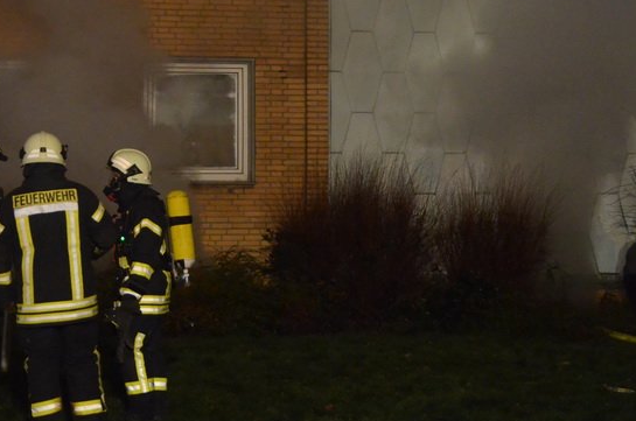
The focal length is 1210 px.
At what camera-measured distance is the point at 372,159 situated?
1285cm

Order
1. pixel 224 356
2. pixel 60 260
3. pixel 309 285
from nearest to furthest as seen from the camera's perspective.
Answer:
pixel 60 260, pixel 224 356, pixel 309 285

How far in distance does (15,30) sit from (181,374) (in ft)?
14.1

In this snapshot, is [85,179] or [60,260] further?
[85,179]

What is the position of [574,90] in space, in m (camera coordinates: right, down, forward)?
(2.72, -1.27, 12.61)

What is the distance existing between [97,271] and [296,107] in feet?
9.21

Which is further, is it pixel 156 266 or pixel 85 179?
pixel 85 179

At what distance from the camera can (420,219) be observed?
11753mm

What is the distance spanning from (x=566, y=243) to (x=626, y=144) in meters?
1.26

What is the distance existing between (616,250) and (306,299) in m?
3.86

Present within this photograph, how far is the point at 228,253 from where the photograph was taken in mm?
12545

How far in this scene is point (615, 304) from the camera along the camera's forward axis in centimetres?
1214

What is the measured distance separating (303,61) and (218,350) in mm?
4047

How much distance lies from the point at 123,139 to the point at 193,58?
2017mm

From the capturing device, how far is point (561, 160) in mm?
12668

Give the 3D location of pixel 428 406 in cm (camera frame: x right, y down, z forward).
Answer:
(73, 128, 791)

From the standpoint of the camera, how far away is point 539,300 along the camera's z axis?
11733mm

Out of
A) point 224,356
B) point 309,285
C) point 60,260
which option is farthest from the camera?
point 309,285

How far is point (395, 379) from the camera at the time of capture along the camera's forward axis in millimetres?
8872

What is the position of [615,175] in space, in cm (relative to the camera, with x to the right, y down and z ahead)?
(322, -38, 1291)

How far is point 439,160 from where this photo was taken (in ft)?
42.0

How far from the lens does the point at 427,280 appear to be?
38.3ft

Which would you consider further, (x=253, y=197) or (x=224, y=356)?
(x=253, y=197)
